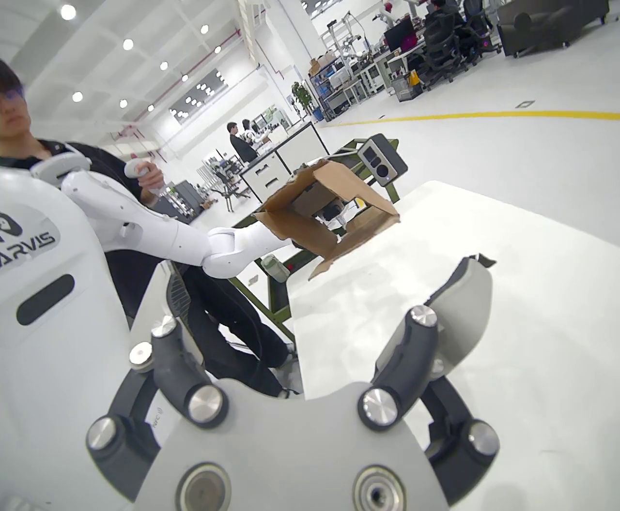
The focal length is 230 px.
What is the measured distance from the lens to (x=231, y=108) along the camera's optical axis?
5845mm

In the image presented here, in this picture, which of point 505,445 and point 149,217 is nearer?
point 505,445

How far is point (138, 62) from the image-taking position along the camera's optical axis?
437.2cm

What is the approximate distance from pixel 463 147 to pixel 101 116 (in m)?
6.59

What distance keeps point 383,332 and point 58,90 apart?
5766mm

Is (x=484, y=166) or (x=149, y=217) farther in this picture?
(x=484, y=166)

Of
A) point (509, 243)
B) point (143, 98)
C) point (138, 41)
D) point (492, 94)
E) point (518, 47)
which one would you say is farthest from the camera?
point (143, 98)

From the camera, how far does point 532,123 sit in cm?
163.8

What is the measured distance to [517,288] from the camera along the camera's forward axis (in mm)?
369

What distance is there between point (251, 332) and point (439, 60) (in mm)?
4893

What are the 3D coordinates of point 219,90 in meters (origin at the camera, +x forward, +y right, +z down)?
(5.880, -2.099, -3.963)

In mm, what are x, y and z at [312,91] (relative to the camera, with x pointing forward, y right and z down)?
(5569, 273, -3734)

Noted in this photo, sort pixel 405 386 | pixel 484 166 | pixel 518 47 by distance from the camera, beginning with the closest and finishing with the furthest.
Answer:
pixel 405 386, pixel 484 166, pixel 518 47

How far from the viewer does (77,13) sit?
2770 millimetres

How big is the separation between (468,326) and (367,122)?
494.2 centimetres

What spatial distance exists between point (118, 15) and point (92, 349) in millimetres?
5474

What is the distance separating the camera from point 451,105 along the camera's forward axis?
2.77 m

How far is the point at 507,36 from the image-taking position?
2744mm

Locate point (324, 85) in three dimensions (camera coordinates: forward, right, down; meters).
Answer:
(5.448, 0.559, -3.792)

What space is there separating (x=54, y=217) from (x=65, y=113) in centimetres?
592.1

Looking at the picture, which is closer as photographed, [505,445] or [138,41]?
[505,445]

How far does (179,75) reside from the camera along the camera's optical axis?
5.52 meters

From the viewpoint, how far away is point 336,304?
610mm
